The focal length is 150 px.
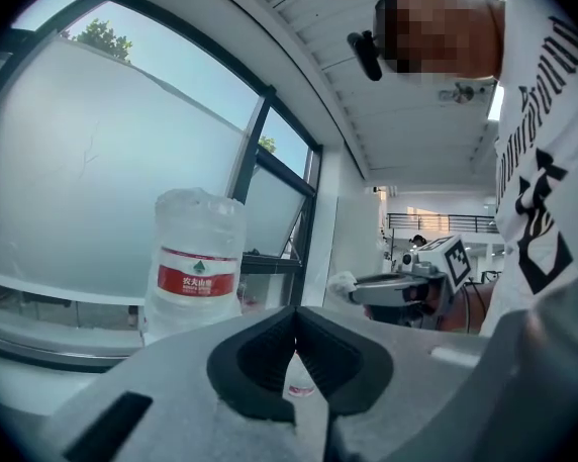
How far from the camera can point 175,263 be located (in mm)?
306

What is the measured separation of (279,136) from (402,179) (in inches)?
83.82

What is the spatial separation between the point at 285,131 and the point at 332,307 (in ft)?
6.014

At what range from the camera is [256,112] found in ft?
3.425

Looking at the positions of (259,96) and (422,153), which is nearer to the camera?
(259,96)

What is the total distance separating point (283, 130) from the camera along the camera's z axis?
1.413 meters

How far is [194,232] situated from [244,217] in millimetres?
156

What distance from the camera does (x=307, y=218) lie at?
1665 millimetres

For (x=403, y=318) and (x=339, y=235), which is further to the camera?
(x=339, y=235)

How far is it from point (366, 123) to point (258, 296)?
2545 millimetres

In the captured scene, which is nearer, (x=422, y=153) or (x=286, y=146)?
(x=286, y=146)

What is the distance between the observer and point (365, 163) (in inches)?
87.45

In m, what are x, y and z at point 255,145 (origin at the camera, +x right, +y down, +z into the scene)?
(-0.248, -0.624, 1.017)

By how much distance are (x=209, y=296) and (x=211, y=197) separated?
0.247 m

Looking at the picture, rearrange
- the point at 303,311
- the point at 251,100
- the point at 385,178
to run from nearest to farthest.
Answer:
1. the point at 303,311
2. the point at 251,100
3. the point at 385,178

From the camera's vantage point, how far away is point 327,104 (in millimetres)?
1275

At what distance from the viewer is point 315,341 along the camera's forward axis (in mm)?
75

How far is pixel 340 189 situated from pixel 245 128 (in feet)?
3.643

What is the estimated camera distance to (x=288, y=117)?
1383 millimetres

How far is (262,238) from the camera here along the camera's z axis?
1411 mm

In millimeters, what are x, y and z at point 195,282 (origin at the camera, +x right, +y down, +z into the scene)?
(-220, 120, 318)

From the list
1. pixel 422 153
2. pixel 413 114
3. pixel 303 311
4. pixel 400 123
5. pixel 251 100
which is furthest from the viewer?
pixel 422 153

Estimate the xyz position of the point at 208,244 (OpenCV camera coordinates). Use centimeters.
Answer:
(-19.3, 3.1, 34.4)
